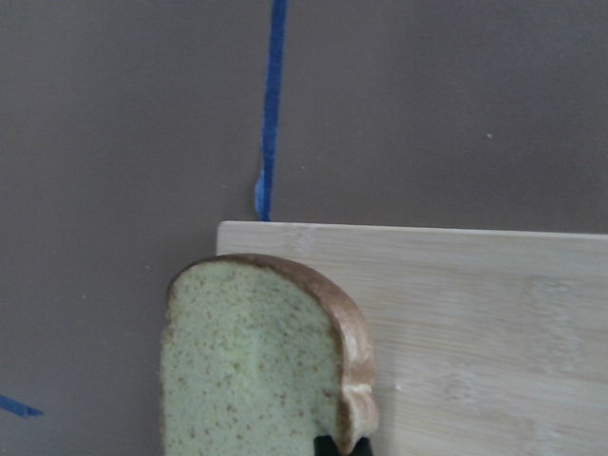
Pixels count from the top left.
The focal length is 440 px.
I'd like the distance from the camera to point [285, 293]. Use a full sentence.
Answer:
The z-distance from the camera to point [285, 293] is 6.0 inches.
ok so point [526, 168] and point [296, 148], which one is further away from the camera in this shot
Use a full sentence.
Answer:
Between point [526, 168] and point [296, 148], the greater distance from the camera belongs to point [296, 148].
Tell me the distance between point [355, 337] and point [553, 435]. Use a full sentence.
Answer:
The straight-line distance between point [355, 337] and point [553, 435] is 3.9 inches.
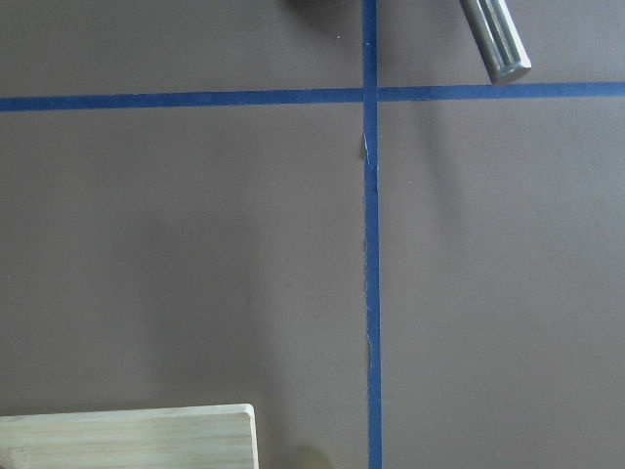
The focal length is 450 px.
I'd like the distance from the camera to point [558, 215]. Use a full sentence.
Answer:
The z-distance from the camera to point [558, 215] is 13.2 inches.
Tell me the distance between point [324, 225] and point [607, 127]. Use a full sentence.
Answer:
The straight-line distance between point [324, 225] and point [607, 127] is 8.7 inches.
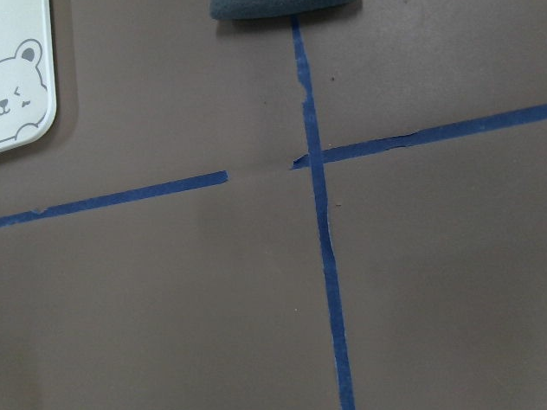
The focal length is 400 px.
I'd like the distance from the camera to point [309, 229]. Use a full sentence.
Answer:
The z-distance from the camera to point [309, 229] is 11.7 inches.
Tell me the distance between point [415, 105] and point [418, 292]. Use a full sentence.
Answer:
The straight-line distance between point [415, 105] and point [418, 292] is 5.1 inches.
